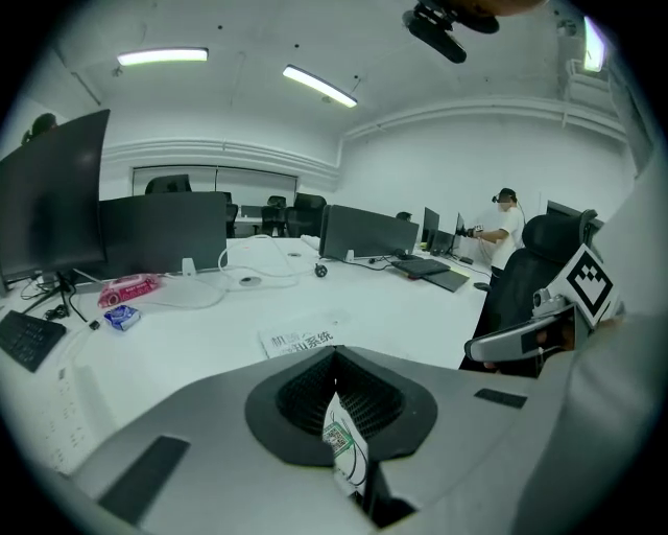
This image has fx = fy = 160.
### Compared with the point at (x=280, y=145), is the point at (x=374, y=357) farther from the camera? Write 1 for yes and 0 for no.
0

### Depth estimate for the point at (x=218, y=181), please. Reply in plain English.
The camera is separated from the point at (x=218, y=181) by 260 cm.

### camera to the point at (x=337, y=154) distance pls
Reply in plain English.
The camera depth at the point at (x=337, y=154) is 320 cm.

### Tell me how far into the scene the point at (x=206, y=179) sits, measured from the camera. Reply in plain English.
The point at (x=206, y=179) has a depth from the camera of 240 cm.

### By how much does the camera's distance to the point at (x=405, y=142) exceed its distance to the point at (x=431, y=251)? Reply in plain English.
The front-to-back separation from the point at (x=431, y=251) back to the point at (x=405, y=142) is 83 cm.

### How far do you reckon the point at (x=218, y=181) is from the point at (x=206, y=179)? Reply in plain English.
The point at (x=206, y=179) lies at a distance from the point at (x=218, y=181) of about 26 cm.

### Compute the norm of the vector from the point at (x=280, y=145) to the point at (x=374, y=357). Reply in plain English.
The distance separating the point at (x=280, y=145) and the point at (x=374, y=357) is roughly 369 cm.

